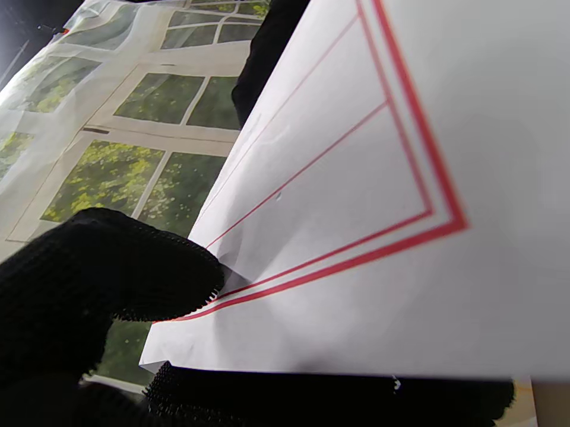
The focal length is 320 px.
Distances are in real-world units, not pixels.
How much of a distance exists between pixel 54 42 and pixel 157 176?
2.286 ft

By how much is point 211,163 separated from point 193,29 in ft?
1.737

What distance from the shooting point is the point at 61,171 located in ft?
1.987

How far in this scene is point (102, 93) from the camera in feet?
2.441

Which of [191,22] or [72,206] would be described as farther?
[191,22]

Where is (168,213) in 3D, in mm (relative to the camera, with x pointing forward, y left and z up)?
(534, 198, 0)

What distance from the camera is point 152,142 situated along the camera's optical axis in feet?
2.105

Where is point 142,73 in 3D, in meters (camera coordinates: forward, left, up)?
(0.784, 0.357, 0.349)

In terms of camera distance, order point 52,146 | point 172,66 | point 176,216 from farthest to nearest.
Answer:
point 172,66, point 52,146, point 176,216

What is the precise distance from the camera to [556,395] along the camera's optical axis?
380 millimetres

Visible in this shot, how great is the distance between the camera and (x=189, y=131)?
65.9 cm

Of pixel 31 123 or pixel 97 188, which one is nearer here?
pixel 97 188

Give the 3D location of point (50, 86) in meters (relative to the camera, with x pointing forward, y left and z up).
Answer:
(0.769, 0.599, 0.325)

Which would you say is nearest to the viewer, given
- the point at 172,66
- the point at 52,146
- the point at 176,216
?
the point at 176,216

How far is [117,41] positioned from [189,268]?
1.045 m

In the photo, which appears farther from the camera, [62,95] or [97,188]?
[62,95]

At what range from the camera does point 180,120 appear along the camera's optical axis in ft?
2.232

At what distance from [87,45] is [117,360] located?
897mm

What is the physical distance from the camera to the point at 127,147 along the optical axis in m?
0.637

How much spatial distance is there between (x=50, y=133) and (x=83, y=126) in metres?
0.077

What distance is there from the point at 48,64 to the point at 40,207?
0.524m

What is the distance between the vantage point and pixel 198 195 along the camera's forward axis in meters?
0.556

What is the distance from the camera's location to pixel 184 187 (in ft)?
1.847
